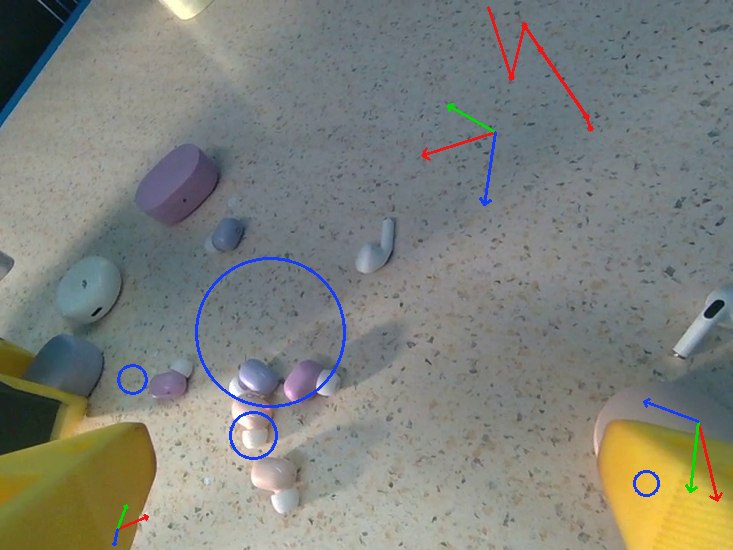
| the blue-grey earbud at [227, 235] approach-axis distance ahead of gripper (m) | 0.19 |
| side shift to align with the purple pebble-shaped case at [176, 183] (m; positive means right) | -0.13 |
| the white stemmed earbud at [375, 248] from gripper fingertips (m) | 0.15 |
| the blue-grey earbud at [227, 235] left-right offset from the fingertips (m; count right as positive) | -0.09 |
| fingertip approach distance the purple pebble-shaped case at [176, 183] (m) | 0.23 |
